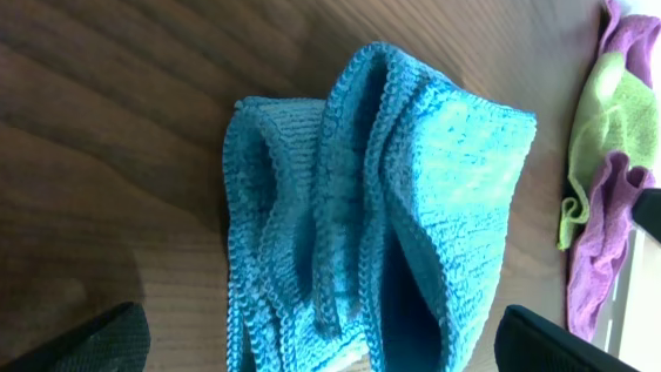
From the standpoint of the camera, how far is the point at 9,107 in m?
0.08

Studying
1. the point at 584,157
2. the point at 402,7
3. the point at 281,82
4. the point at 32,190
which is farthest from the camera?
the point at 584,157

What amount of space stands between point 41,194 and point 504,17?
29.2cm

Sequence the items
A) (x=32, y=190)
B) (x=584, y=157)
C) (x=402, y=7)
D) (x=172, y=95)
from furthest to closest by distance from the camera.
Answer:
1. (x=584, y=157)
2. (x=402, y=7)
3. (x=172, y=95)
4. (x=32, y=190)

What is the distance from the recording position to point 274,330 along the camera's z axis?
0.12m

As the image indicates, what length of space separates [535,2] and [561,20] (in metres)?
0.08

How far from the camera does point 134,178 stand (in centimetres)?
10.0

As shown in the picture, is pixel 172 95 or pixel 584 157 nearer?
pixel 172 95

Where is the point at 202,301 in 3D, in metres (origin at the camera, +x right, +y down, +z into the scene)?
(-0.041, 0.036, 0.119)

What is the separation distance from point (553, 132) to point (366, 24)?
308mm

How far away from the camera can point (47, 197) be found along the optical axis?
0.283 feet

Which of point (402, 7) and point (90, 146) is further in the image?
point (402, 7)

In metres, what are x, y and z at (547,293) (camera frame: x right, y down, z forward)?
(0.247, 0.123, 0.437)

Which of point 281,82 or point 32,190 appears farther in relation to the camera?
point 281,82

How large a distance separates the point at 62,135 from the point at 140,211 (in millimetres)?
27

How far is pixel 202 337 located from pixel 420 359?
2.68 inches

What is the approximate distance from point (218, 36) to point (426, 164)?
0.07 m

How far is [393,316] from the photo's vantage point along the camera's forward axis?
111 millimetres

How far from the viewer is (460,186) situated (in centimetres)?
14.1

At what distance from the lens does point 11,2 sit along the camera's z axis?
0.08 m

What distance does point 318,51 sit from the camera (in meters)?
0.14

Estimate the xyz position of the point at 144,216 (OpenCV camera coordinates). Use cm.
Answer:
(-5.1, 0.8, 10.3)

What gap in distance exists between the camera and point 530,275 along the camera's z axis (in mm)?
380
